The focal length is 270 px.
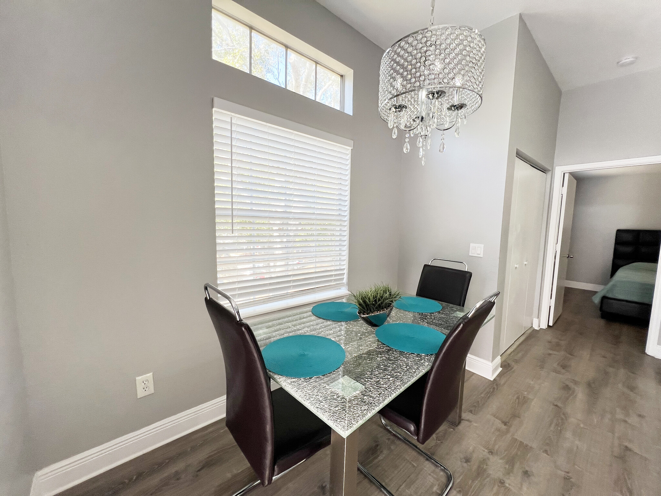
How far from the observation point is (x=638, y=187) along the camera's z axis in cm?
474

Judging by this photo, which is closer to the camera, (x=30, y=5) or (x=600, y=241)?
(x=30, y=5)

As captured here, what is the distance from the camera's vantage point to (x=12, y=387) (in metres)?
1.00

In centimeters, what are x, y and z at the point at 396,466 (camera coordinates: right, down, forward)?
(36, 118, 143)

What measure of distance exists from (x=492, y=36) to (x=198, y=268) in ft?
9.32

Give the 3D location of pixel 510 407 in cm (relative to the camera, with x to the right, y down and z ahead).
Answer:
(130, 115, 192)

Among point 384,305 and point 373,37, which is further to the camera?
point 373,37

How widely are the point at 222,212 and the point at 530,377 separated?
281 centimetres

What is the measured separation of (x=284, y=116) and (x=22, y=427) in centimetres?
204

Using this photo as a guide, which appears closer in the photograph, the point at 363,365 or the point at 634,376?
the point at 363,365

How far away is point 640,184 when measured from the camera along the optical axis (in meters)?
4.70

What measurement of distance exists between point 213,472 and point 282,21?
2724 mm

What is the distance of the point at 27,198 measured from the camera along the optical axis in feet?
3.61

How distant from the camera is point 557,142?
10.3ft

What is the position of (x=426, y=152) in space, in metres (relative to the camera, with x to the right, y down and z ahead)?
(0.95, -0.95, 2.63)

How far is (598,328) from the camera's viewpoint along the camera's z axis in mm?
3408

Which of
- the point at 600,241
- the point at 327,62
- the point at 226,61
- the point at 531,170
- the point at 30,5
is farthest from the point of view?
the point at 600,241

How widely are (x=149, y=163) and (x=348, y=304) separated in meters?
1.42

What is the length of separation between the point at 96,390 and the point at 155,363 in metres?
0.25

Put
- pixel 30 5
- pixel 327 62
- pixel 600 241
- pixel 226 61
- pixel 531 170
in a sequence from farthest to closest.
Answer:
pixel 600 241
pixel 531 170
pixel 327 62
pixel 226 61
pixel 30 5

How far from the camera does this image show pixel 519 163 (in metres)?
2.41

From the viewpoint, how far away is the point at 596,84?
288 centimetres

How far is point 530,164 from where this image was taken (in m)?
2.70
